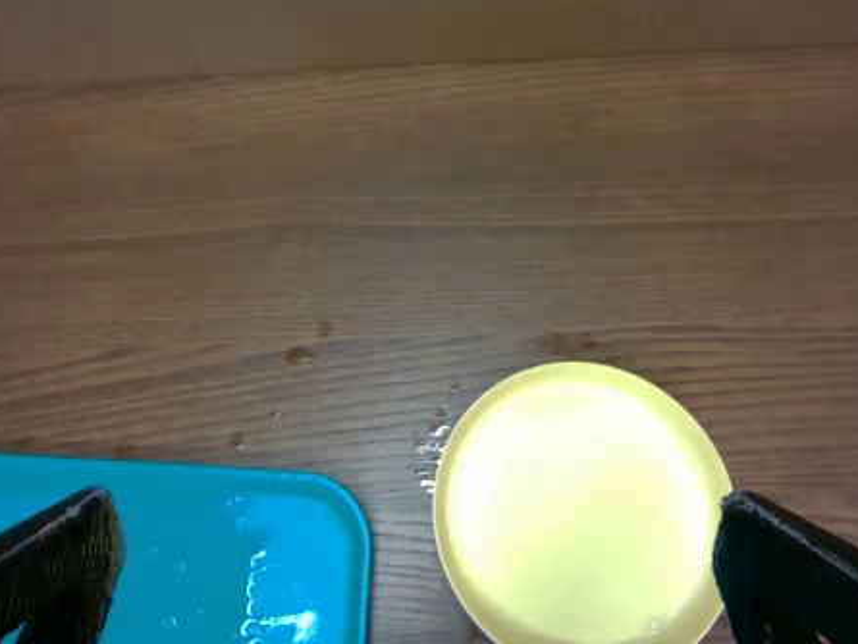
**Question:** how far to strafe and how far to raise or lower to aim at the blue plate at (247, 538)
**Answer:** 4.4 inches left, then 9.7 inches down.

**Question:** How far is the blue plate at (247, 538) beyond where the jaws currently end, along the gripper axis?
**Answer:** 9.3 inches.

